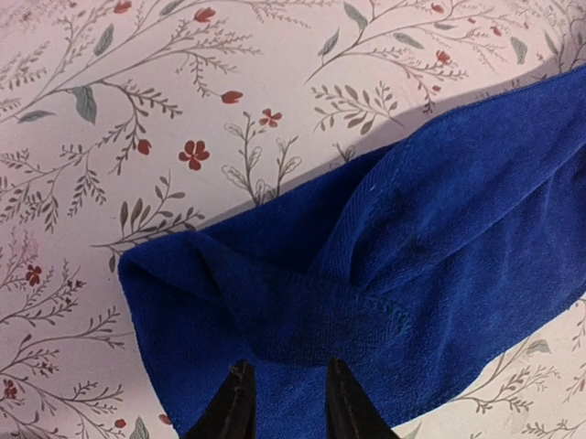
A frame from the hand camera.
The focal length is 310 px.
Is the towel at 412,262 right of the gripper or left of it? Right
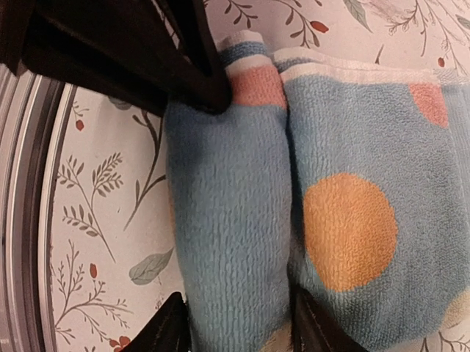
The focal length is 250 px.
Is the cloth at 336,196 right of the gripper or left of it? Right
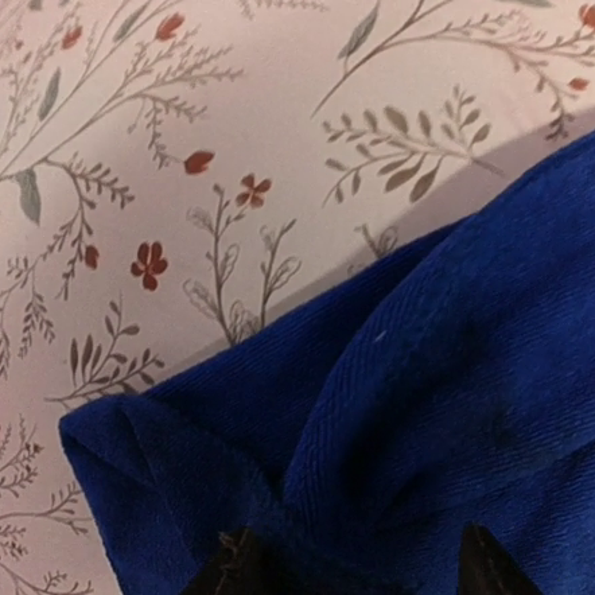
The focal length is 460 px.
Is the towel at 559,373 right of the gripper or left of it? Right
